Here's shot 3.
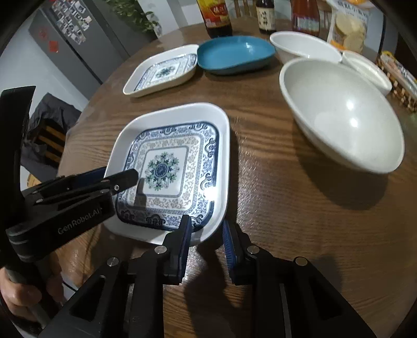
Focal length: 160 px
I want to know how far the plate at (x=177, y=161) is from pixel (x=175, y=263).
4 in.

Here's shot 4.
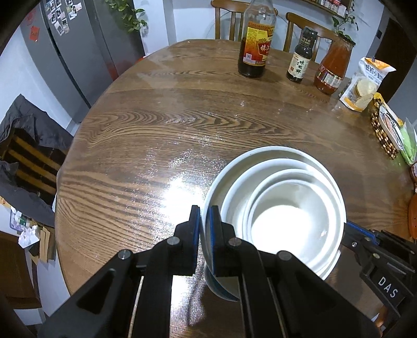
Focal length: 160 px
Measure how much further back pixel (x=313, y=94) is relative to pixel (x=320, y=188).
7 in.

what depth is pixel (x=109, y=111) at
11 in.

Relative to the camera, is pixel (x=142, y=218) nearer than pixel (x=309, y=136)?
Yep.

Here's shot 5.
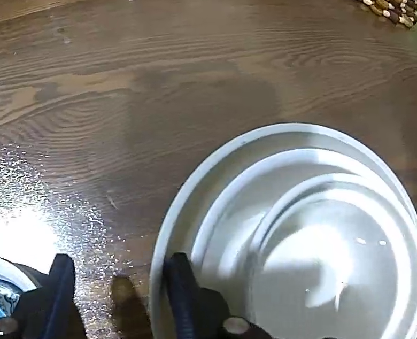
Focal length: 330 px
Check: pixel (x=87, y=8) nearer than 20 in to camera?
Yep.

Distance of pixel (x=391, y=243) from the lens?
6 in.

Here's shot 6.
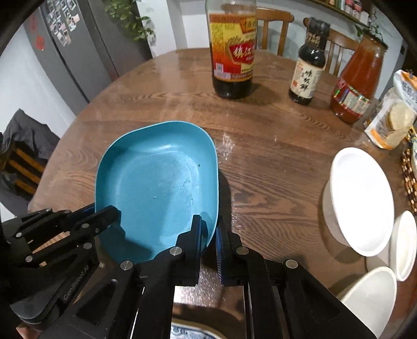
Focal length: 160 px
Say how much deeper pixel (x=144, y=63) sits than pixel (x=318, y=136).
6 in.

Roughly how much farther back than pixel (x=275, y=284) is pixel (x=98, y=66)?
23 in.

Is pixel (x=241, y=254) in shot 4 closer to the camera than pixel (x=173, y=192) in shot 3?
Yep.

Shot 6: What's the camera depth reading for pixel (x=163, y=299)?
2 in.

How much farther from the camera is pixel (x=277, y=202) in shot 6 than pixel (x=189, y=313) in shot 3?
2 in.

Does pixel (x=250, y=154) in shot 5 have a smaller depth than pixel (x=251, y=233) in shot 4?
Nope.

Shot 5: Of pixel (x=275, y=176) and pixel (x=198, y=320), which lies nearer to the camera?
Pixel (x=198, y=320).

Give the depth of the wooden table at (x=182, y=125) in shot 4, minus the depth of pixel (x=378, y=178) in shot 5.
4 in.

